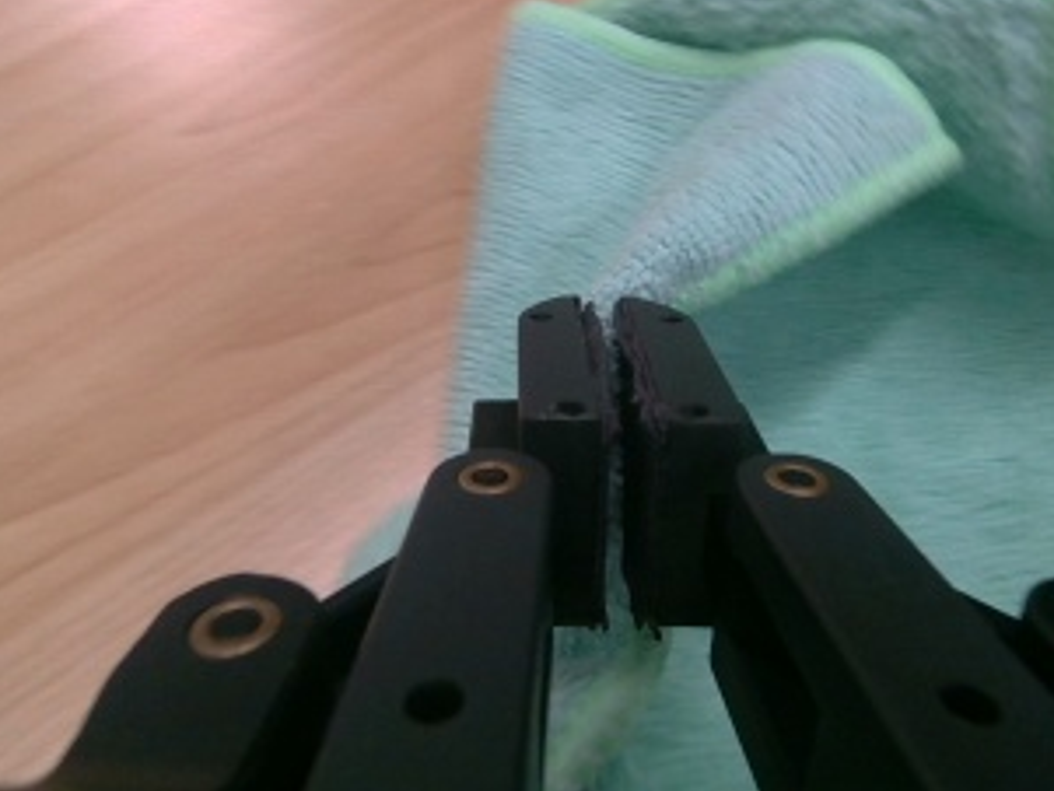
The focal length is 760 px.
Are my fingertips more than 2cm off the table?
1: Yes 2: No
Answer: 1
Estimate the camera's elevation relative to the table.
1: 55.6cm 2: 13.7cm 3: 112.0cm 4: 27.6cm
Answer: 2
